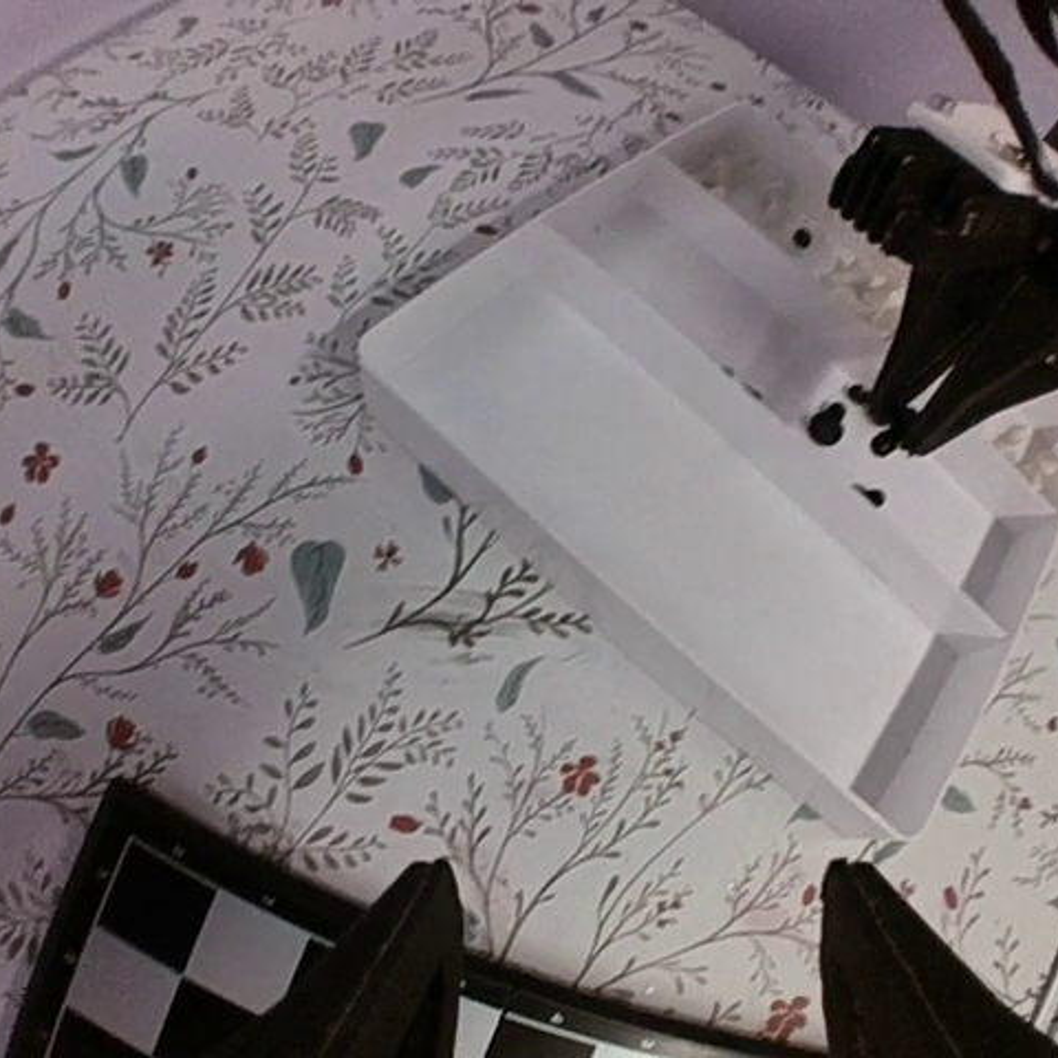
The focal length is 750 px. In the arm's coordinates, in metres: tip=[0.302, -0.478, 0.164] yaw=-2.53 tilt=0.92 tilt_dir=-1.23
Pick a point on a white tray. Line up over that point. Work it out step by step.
White tray: at (834, 629)
Going straight down, the gripper lands at: (487, 859)
Error right in the picture ~ 0.134 m
Error up in the picture ~ 0.090 m
Picture right, in the arm's axes = (cos(yaw), sin(yaw)) = (cos(-2.53), sin(-2.53)) = (-0.819, -0.574)
Picture up, in the arm's axes = (-sin(yaw), cos(yaw)) = (0.574, -0.819)
Move = error right * picture right + error up * picture up = 0.134 * (-0.819, -0.574) + 0.090 * (0.574, -0.819) = (-0.058, -0.151) m
Target = tip + move = (0.302, -0.478) + (-0.058, -0.151) = (0.244, -0.629) m
Distance to move = sqrt((-0.058)**2 + (-0.151)**2) = 0.162 m
Lined up to begin with (within 0.02 m)? 0.162 >= 0.02, so no
